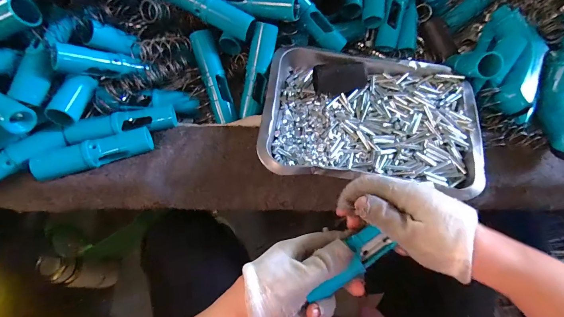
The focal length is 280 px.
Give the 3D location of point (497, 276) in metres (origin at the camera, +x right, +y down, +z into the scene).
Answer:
(0.164, 0.090, 0.217)

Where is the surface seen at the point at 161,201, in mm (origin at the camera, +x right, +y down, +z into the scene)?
(-145, 51, 342)

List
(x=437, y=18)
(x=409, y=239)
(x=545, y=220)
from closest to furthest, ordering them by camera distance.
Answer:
(x=409, y=239) < (x=437, y=18) < (x=545, y=220)

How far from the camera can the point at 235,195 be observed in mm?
355

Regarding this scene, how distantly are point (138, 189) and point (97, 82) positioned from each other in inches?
5.41

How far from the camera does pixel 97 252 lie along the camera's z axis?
0.764 meters

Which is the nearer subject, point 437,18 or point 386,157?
point 386,157

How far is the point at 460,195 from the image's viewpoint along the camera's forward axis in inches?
12.06

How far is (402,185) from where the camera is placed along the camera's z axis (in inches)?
9.39

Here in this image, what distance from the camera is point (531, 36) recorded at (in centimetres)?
36.9

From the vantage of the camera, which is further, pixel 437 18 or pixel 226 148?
pixel 437 18

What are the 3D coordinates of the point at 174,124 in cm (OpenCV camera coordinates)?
(-13.4, -4.2, 35.5)

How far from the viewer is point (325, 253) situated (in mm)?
241

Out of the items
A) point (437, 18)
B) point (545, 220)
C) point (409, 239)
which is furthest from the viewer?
point (545, 220)

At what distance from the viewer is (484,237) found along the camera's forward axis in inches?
8.49

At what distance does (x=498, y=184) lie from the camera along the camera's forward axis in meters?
0.351

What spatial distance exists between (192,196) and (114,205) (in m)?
0.099

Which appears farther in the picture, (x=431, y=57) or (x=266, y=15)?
(x=431, y=57)

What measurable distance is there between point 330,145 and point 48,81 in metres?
0.326

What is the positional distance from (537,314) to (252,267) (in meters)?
0.228

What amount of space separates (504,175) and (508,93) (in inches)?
4.19

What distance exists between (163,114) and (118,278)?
2.335 feet

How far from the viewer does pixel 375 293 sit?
509 mm
